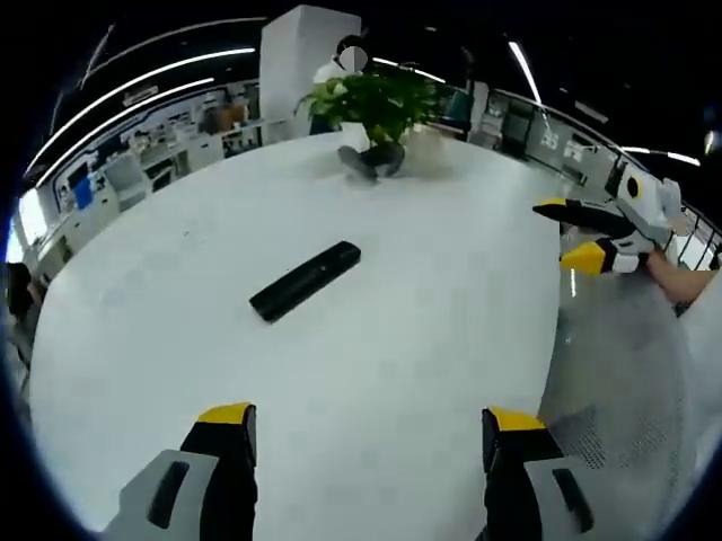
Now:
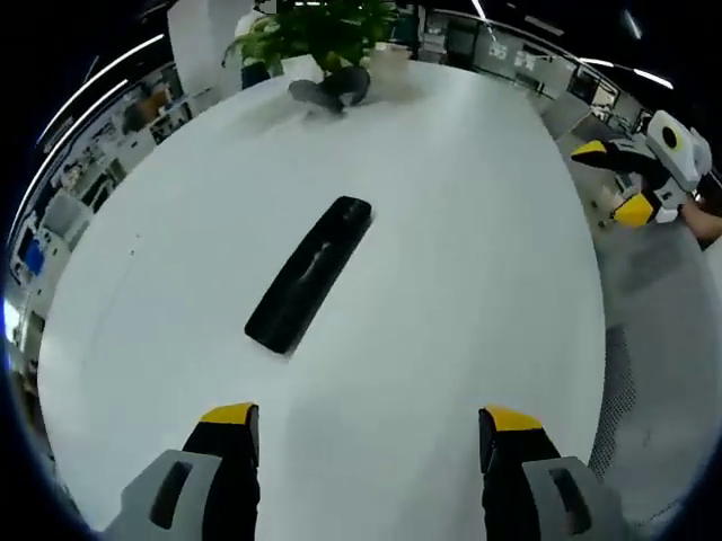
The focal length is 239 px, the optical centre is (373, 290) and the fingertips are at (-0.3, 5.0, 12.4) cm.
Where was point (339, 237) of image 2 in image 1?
[332, 265]
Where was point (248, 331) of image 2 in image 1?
[251, 302]
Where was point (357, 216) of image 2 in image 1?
[348, 258]
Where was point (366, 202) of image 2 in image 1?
[359, 250]
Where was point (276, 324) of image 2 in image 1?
[273, 304]
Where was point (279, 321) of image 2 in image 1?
[274, 302]
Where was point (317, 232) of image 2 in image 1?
[320, 258]
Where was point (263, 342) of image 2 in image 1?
[260, 312]
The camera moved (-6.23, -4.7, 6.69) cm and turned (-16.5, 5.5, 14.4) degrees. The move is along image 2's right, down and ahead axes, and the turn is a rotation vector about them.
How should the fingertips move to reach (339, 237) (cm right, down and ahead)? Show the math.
Same point in image 1: (332, 265)
Lens distortion: small
Corrected for the turn = (332, 265) rotated by (16.5, -5.5, -14.4) degrees = (290, 206)
Disparity in x = 290 - 339 = -49 px
Pixels from centre = 290 - 373 = -83 px
Depth = (focal length · move right - pixels from centre · move ahead) / disparity = (239 · (-6.23) - (-83) · 6.69) / (-49) = (-1488.97 - (-555.27)) / (-49) = -933.7 / (-49) = 19.1 cm
Right of the camera = (x - centre x) · depth / focal length = (339 - 373) · 19.1 / 239 = -2.7 cm
Down from the camera = (y - centre y) · depth / focal length = (237 - 290) · 19.1 / 239 = -4.2 cm
From the fingertips = (right, down, depth) - fingertips = (-2.7, -4.2, 19.1) - (-0.3, 5.0, 12.4) = (-2.4, -9.2, 6.7) cm
Would the fingertips close on that exact spot? no
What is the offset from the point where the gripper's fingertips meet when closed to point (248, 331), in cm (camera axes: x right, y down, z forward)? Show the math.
Same point in image 1: (251, 302)
Lens distortion: noticeable, but triangulation still works here
Corrected for the turn = (251, 302) rotated by (16.5, -5.5, -14.4) degrees = (218, 267)
Disparity in y = 267 - 331 = -64 px
Pixels from centre = 267 - 290 = -23 px
Depth = (focal length · move down - pixels from centre · move ahead) / disparity = (239 · (-4.7) - (-23) · 6.69) / (-64) = (-1123.3 - (-153.87)) / (-64) = -969.43 / (-64) = 15.1 cm
Right of the camera ≈ -8.8 cm
Down from the camera ≈ 2.9 cm
From the fingertips = (right, down, depth) - fingertips = (-8.8, 2.9, 15.1) - (-0.3, 5.0, 12.4) = (-8.5, -2.1, 2.7) cm
Would the fingertips close on that exact spot? no
